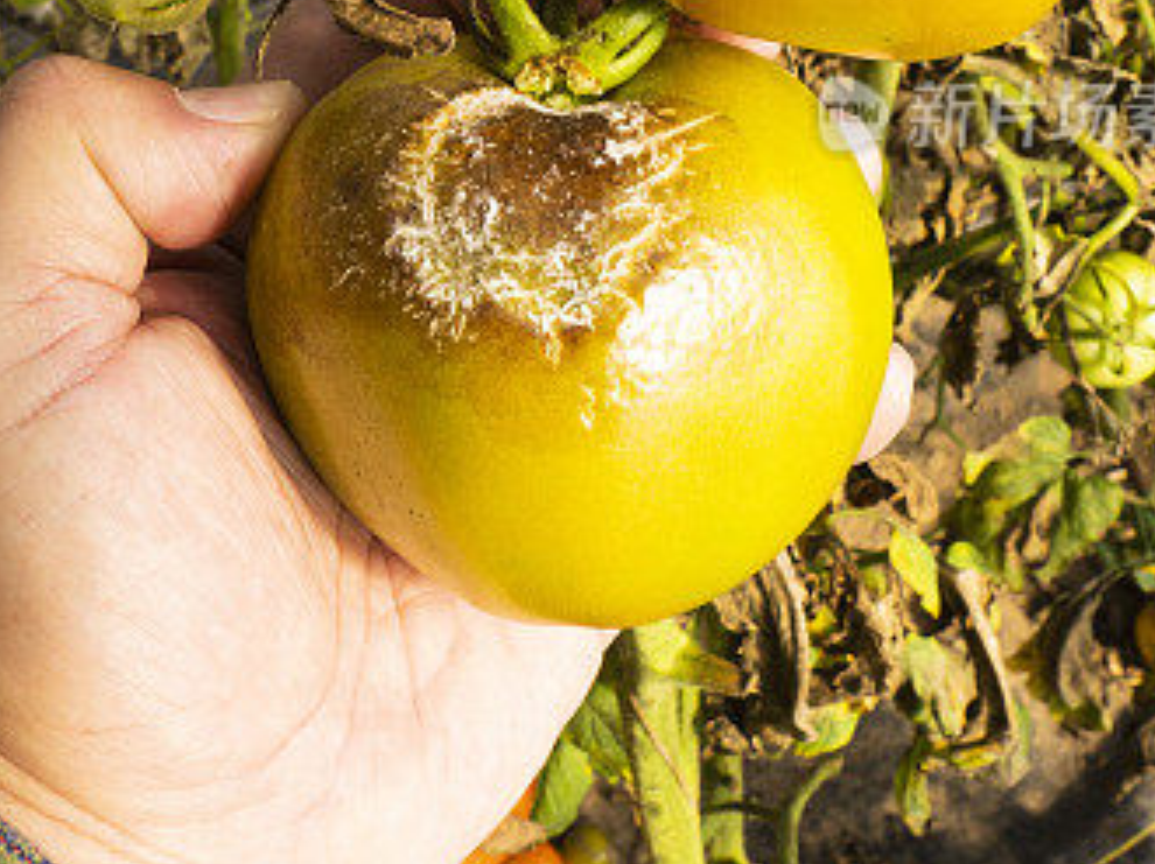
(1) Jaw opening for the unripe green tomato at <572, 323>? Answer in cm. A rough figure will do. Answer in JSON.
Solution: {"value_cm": 7}
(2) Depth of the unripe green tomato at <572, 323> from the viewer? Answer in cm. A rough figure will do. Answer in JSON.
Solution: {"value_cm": 27}
